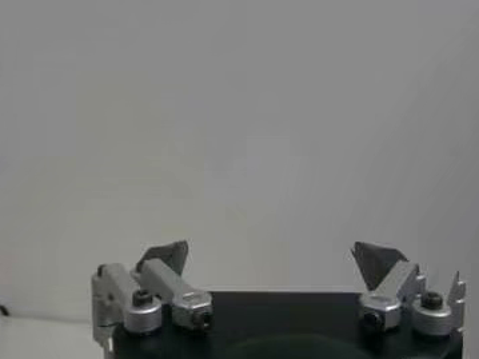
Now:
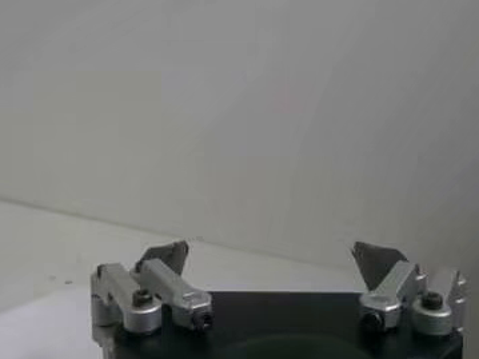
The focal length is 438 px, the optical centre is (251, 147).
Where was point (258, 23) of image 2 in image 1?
[307, 131]
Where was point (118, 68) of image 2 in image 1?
[181, 189]
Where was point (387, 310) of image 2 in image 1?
on the gripper
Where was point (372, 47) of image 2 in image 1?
[422, 138]
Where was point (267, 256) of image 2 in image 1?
hidden
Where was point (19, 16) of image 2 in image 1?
[87, 153]
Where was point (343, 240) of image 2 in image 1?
hidden
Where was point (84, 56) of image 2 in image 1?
[149, 182]
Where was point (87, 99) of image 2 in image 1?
[156, 221]
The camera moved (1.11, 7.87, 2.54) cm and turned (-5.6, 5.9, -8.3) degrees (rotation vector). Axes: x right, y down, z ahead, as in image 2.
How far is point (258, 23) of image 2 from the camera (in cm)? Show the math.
In image 1: (307, 131)
Lens distortion: small
Corrected for the turn = (307, 131) rotated by (5.6, -5.9, 8.3) degrees = (267, 93)
Parallax in y = 93 - 23 = 70 px
Pixels from centre = 93 - 147 = -54 px
Depth = (focal length · move down - pixels from centre · move ahead) / parallax = (438 · 7.87 - (-54) · 2.54) / 70 = (3447.06 - (-137.16)) / 70 = 3584.22 / 70 = 51.2 cm
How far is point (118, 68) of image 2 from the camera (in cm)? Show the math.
In image 1: (181, 189)
Lens distortion: small
Corrected for the turn = (181, 189) rotated by (5.6, -5.9, 8.3) degrees = (132, 133)
Parallax in y = 133 - 68 = 65 px
Pixels from centre = 133 - 147 = -14 px
Depth = (focal length · move down - pixels from centre · move ahead) / parallax = (438 · 7.87 - (-14) · 2.54) / 65 = (3447.06 - (-35.56)) / 65 = 3482.62 / 65 = 53.6 cm
